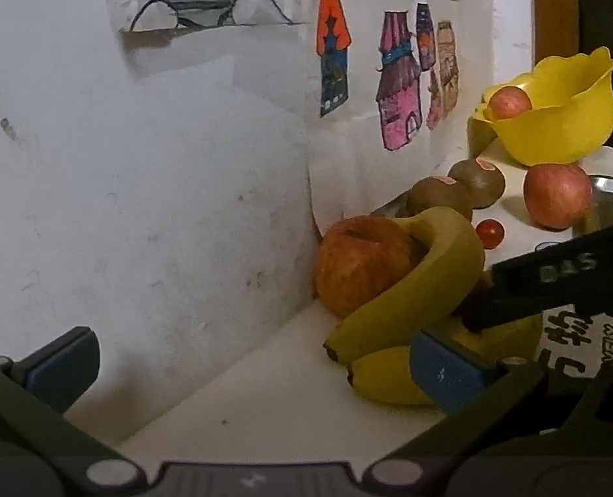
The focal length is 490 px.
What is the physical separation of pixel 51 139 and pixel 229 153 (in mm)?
97

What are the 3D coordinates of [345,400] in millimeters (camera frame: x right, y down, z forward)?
(21, 77, 238)

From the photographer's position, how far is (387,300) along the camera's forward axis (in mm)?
256

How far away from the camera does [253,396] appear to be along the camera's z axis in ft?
0.780

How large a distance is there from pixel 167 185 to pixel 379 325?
0.128m

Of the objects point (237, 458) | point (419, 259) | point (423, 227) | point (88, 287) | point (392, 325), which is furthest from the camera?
point (423, 227)

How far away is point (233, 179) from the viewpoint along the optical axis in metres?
0.238

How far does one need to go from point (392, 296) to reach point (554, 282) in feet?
0.316

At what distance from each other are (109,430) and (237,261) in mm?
109

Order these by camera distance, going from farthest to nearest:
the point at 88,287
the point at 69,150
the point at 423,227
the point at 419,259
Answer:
the point at 423,227 → the point at 419,259 → the point at 88,287 → the point at 69,150

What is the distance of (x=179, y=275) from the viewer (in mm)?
220

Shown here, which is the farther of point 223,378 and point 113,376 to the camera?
point 223,378

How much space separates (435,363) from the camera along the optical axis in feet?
0.406

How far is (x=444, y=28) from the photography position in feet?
1.508

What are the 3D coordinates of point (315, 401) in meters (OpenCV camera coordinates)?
(0.006, 0.077, 0.237)

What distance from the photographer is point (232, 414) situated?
0.226m

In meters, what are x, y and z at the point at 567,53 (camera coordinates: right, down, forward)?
(0.427, -0.299, 0.652)

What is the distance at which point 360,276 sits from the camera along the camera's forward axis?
0.275 m

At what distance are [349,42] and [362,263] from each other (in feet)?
0.485

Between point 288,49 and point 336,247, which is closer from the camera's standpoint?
point 288,49

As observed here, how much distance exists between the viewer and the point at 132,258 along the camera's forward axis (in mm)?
194

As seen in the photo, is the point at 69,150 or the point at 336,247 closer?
the point at 69,150

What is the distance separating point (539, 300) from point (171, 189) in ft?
0.540
